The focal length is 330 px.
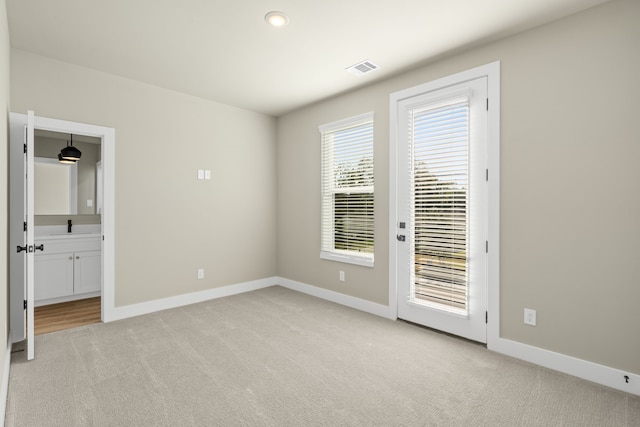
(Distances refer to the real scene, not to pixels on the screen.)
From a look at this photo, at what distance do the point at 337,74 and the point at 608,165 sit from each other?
2.51 meters

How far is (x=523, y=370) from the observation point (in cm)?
247

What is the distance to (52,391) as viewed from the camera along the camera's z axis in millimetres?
2176

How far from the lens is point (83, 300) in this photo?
4.47m

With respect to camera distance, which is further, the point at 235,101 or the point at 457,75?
the point at 235,101

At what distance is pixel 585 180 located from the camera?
2.37 metres

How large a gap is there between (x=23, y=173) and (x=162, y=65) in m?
1.62

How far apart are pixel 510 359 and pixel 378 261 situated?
1.54 meters

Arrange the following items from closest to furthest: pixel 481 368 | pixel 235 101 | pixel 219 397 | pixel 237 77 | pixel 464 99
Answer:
pixel 219 397
pixel 481 368
pixel 464 99
pixel 237 77
pixel 235 101

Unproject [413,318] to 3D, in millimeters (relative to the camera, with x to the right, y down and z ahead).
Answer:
(976, 1096, 3412)

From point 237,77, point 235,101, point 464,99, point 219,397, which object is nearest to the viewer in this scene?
point 219,397

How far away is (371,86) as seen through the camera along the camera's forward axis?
382 cm

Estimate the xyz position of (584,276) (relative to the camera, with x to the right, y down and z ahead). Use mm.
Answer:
(1922, 458, 2375)

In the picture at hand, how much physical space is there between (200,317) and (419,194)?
2.74 meters

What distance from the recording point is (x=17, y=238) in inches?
118

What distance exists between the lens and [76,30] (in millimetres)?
2686

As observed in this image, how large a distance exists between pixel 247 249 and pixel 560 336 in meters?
3.77

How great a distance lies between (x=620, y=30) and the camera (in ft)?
7.32

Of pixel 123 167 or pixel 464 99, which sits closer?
pixel 464 99

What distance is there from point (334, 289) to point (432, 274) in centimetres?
146

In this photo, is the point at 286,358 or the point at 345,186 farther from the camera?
the point at 345,186

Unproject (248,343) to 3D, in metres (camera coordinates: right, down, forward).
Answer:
(-0.65, 1.18, 2.96)

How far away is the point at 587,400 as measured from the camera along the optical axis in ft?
6.82
